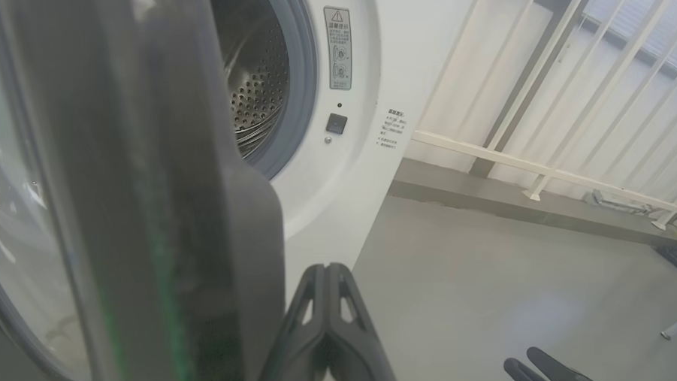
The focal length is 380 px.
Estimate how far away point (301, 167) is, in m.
0.460
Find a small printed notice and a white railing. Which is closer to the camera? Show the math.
Small printed notice: pixel (392, 127), depth ≈ 43.6 cm
White railing: pixel (616, 147), depth ≈ 148.7 cm
Compare the depths: 43.6 < 148.7
Answer: small printed notice
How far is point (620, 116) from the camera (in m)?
1.401
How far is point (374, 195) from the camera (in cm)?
48.9
